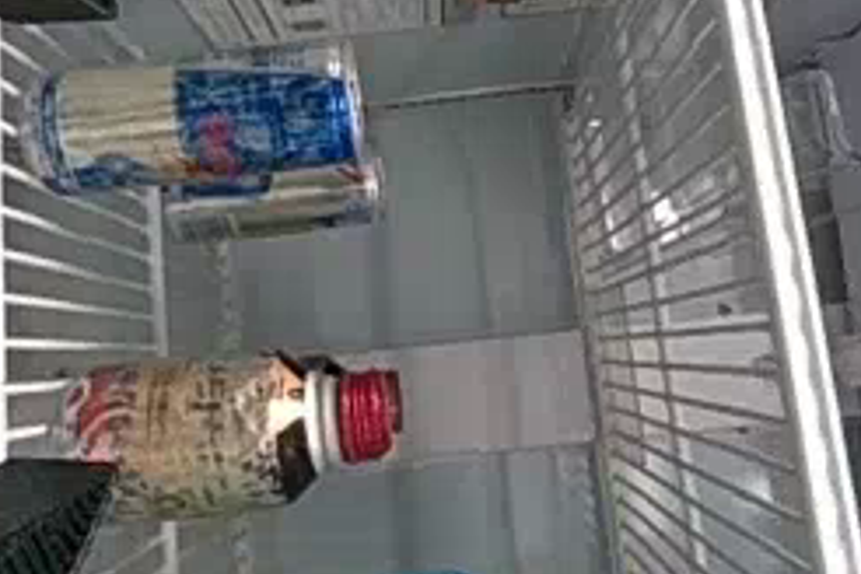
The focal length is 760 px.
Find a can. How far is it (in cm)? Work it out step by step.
Pixel: (225, 120)
Edges: (21, 139), (359, 103)
Size in the image = √((359 − 21)² + (139 − 103)²) = 340 px
Real size ≈ 13.5 cm
Depth = focal length × real size / size in the image = 760 × 13.5 / 340 = 30.2 cm
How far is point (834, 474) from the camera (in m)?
0.241
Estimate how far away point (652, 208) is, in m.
0.398
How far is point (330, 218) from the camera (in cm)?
45.3
